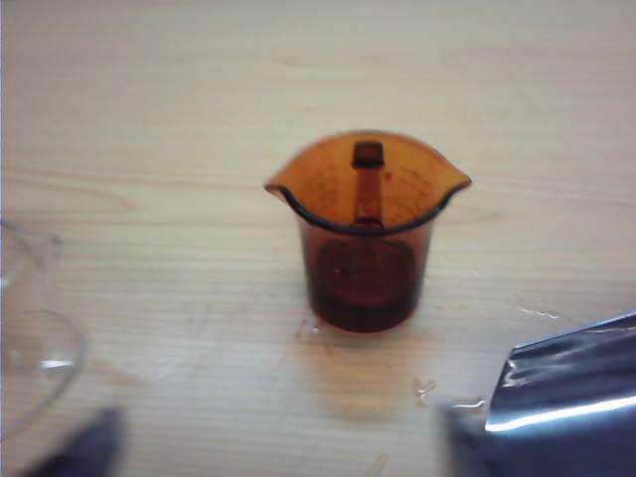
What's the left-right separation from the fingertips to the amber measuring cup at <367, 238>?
0.9 inches right.

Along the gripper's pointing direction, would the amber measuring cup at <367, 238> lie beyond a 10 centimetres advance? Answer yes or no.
No.

